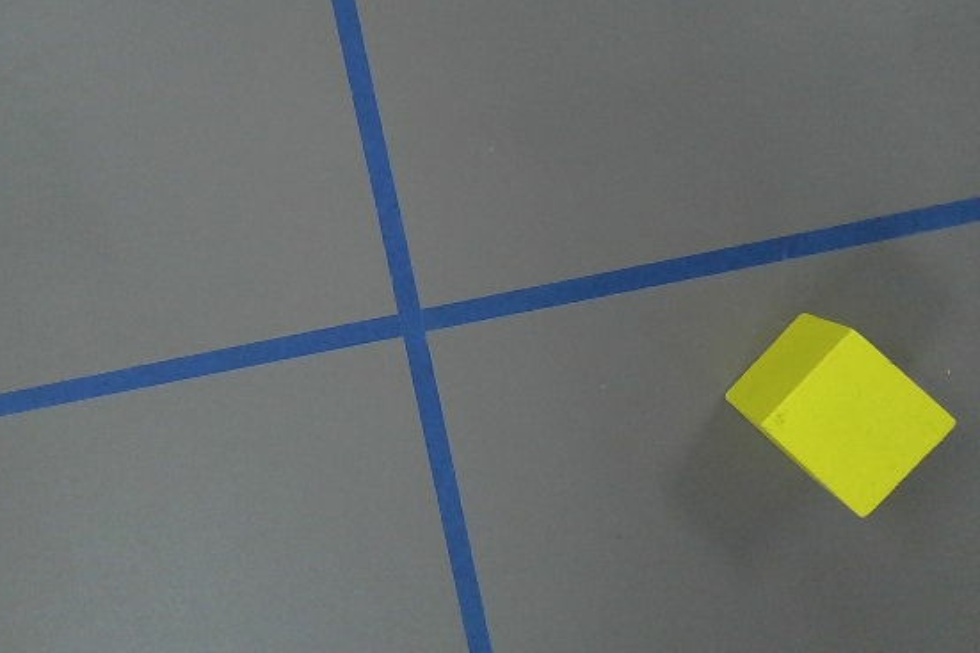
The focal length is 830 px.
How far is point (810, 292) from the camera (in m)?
0.346
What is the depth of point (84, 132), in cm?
36.6
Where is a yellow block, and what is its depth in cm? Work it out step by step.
Position in the image: (824, 394)
Edge pixels: (795, 459), (887, 357)
Apparent size = √((887 − 795)² + (459 − 357)²) = 137 px
True size ≈ 4.9 cm
Distance = focal length × true size / apparent size = 830 × 4.9 / 137 = 29.7 cm
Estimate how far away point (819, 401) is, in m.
0.300
